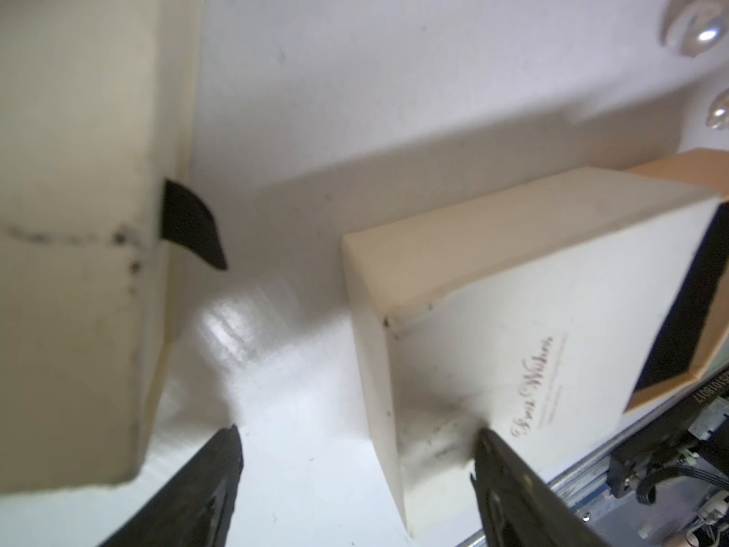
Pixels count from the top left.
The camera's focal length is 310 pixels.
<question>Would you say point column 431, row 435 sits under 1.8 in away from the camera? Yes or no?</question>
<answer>no</answer>
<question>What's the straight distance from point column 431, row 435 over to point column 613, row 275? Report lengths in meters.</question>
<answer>0.06 m</answer>
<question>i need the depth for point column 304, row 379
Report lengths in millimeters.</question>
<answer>101 mm</answer>
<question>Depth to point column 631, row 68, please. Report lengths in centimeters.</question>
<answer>9 cm</answer>
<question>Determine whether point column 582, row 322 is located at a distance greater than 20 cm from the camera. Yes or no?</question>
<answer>no</answer>
